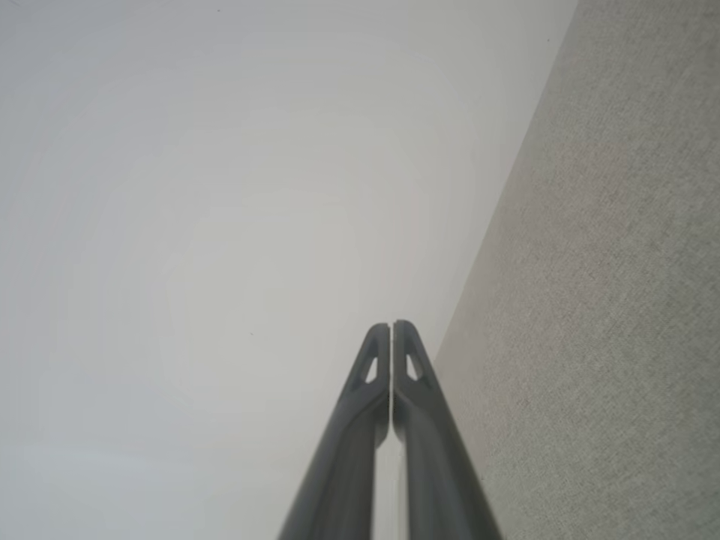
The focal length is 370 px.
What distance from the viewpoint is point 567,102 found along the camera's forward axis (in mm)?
294

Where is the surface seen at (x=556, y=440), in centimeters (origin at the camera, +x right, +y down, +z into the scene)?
(12.9, 11.2, 23.4)

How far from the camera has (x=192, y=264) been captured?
63.0cm

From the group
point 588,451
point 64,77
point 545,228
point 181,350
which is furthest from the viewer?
point 181,350

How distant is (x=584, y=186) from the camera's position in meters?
0.246

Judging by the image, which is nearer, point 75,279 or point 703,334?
point 703,334

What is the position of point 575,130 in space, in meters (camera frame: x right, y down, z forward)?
(0.165, -0.107, 0.271)

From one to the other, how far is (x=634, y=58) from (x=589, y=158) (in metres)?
0.063

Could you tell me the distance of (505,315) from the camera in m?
0.343

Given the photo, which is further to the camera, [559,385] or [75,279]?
[75,279]

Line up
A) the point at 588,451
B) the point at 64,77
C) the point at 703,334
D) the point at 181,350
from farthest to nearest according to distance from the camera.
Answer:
the point at 181,350
the point at 64,77
the point at 588,451
the point at 703,334

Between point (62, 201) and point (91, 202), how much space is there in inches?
1.57

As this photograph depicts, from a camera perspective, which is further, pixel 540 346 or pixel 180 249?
pixel 180 249

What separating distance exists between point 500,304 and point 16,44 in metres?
0.654

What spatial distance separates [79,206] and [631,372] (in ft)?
2.288

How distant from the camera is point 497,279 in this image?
0.380 meters

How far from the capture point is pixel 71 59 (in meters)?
0.474

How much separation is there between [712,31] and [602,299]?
143 mm

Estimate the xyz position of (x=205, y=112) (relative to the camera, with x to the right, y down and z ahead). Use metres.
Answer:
(-0.208, -0.213, 0.508)

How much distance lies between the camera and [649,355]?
17.1 centimetres

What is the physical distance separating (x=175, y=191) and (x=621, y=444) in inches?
23.54

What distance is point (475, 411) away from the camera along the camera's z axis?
0.375m

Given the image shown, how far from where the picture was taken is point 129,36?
1.526ft
